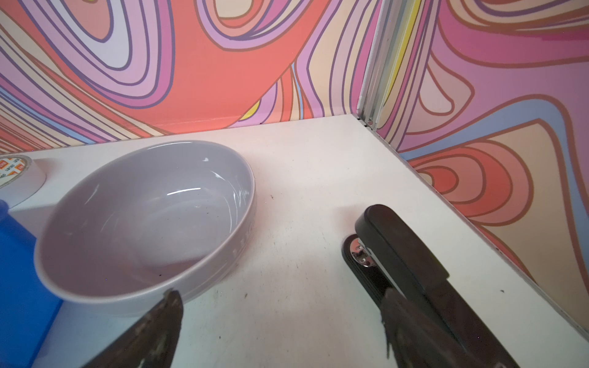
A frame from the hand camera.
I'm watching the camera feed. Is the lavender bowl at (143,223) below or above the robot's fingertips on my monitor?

Above.

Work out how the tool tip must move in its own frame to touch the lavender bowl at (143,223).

Left 15.3 cm, down 5.4 cm, forward 12.7 cm.

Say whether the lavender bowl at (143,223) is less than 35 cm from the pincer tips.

Yes.

